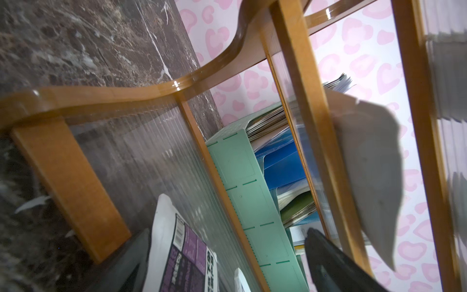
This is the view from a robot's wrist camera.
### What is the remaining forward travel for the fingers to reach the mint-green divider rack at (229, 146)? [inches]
6.3

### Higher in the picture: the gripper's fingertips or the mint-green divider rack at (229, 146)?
the mint-green divider rack at (229, 146)

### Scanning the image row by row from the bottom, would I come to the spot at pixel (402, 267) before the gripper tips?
yes

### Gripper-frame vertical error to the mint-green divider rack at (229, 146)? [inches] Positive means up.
-1.0

